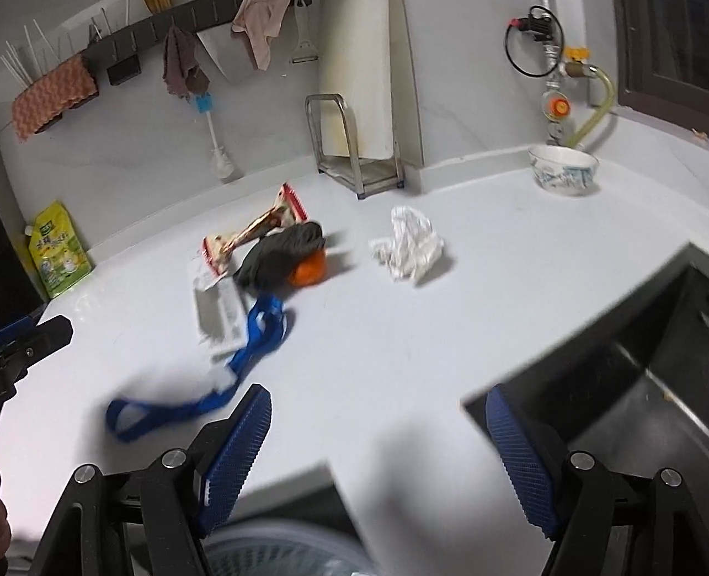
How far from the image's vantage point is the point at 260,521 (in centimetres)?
18.4

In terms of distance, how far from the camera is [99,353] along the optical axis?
32.7 cm

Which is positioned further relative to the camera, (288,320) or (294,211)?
(294,211)

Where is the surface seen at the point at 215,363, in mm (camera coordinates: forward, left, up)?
(282, 126, -66)

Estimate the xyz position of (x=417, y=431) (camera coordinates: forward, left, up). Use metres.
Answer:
(0.200, -0.039, -0.091)

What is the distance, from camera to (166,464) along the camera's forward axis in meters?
0.07

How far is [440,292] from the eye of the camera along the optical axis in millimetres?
308

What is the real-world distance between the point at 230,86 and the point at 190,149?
0.14m

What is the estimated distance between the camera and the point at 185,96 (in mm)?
436

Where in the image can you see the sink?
[680,374]

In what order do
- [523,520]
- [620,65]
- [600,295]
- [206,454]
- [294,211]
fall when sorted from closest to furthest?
1. [206,454]
2. [523,520]
3. [600,295]
4. [294,211]
5. [620,65]

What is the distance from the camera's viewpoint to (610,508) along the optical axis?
45mm

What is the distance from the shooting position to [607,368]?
0.21 m

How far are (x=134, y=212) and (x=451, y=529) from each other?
0.72 m

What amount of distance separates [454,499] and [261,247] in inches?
10.38

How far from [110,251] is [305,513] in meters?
0.67

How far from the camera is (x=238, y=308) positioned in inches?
12.78

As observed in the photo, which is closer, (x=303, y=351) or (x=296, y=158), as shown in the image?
(x=303, y=351)
